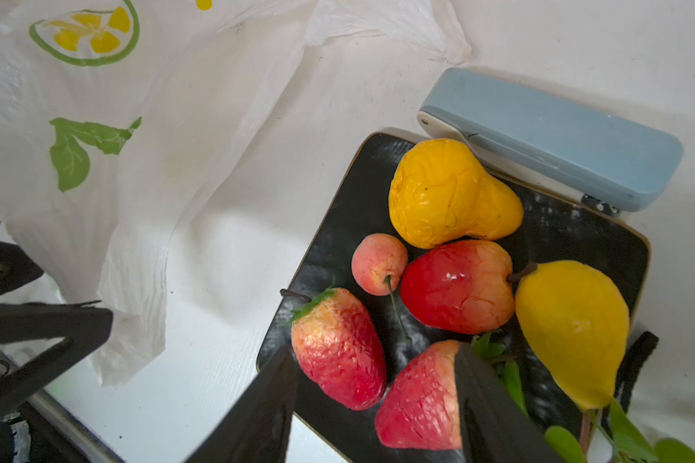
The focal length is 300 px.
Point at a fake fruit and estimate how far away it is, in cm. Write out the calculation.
Location: (454, 284)
Edges: (400, 292), (508, 284)
Size in the image = sqrt((508 - 400)**2 + (292 - 284)**2) = 108 px
Real size ~ 6.5 cm
Distance = focal length * real size / size in the image = 300 * 6.5 / 108 = 18.1 cm
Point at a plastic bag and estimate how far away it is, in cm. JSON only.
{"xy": [77, 92], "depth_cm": 19.0}
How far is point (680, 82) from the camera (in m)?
0.206
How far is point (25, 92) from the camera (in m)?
0.169
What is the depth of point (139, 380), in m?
0.282
